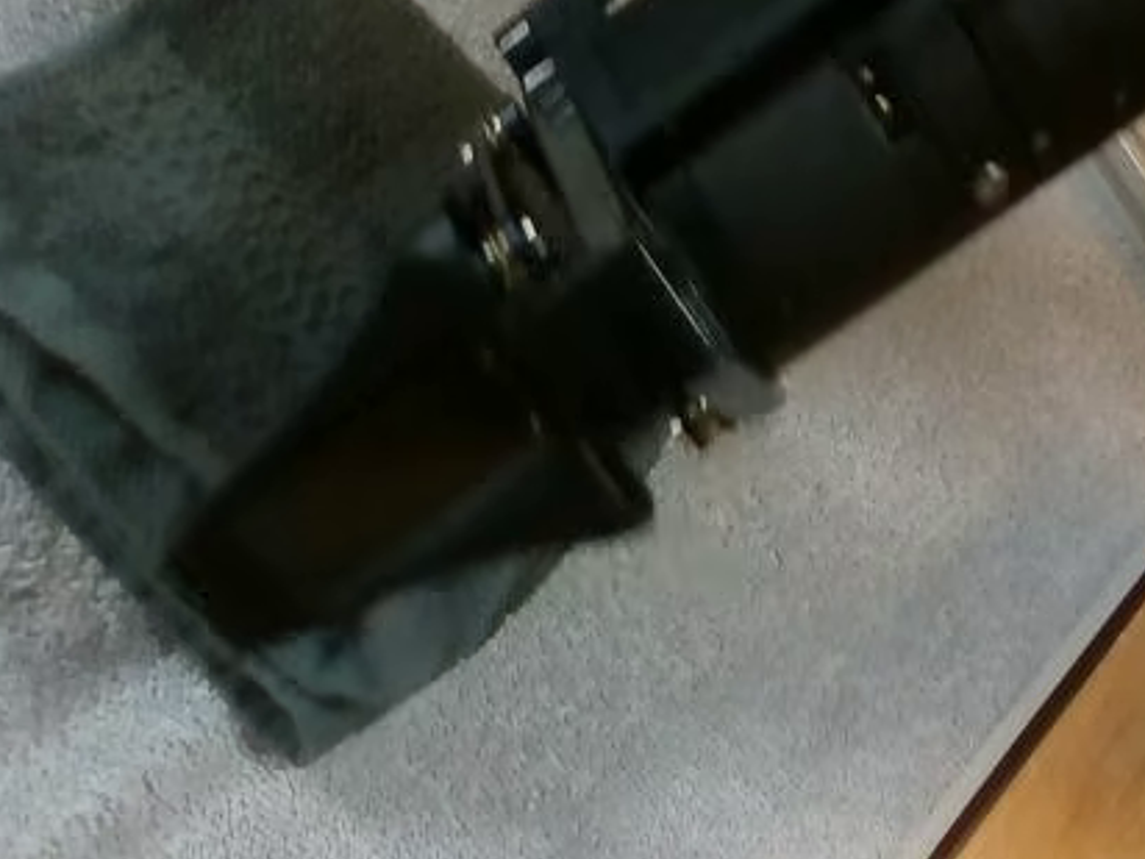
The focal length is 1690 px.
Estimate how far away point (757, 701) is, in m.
0.401
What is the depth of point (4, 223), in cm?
32.3
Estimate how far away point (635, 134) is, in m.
0.236
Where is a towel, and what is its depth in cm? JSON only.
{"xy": [129, 243], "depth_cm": 33.5}
